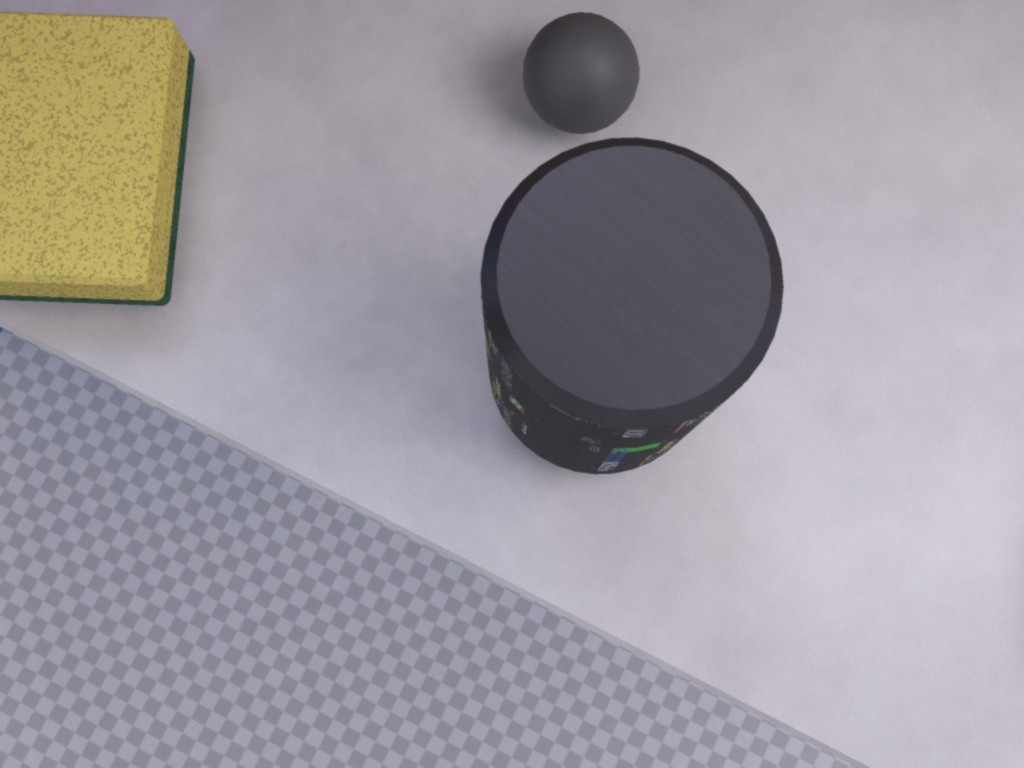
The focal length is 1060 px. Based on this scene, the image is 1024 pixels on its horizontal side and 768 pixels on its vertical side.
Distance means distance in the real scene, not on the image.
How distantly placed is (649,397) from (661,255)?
35mm

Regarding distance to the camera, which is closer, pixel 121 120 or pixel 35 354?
pixel 121 120

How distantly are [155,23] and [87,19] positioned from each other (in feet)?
0.075

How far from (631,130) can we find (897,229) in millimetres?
100

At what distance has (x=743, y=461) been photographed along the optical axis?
0.358 m

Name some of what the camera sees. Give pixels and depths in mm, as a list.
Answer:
- ball (581, 73): 343 mm

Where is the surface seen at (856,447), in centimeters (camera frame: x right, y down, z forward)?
(11.6, 2.1, 35.9)

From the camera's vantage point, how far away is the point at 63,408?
1.047 meters

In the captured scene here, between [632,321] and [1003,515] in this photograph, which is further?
[1003,515]

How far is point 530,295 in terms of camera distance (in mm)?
255

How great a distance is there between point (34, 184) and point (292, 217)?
0.273 feet

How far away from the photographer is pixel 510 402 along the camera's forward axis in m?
0.302

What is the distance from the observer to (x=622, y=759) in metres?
0.986

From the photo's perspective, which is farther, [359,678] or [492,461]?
[359,678]

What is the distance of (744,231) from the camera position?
0.258 metres

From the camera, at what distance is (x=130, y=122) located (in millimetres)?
351

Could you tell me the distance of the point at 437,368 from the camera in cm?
36.4

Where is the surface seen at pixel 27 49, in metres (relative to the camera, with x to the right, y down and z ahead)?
(-0.162, -0.112, 0.356)
